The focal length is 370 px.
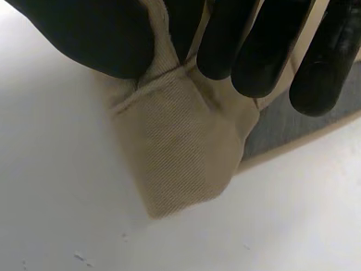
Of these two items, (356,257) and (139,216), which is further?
(356,257)

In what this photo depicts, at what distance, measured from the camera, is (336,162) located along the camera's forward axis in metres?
0.189

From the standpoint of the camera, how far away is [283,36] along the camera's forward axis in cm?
11.6

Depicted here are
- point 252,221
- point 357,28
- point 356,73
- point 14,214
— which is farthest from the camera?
point 356,73

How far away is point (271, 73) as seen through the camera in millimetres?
118

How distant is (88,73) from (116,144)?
0.032m

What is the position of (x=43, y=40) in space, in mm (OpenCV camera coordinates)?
(-56, -39, 149)

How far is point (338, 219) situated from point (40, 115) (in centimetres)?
14.6

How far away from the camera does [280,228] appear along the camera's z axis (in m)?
0.169

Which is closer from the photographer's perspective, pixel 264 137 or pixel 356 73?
pixel 264 137

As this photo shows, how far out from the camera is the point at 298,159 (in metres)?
0.181

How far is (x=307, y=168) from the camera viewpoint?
0.181 metres

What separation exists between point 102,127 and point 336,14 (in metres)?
0.097

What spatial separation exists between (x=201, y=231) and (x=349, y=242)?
0.264 ft

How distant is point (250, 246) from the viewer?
0.530 ft

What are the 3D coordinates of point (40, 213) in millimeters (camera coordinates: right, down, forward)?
(-50, 28, 137)

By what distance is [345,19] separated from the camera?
0.347 ft
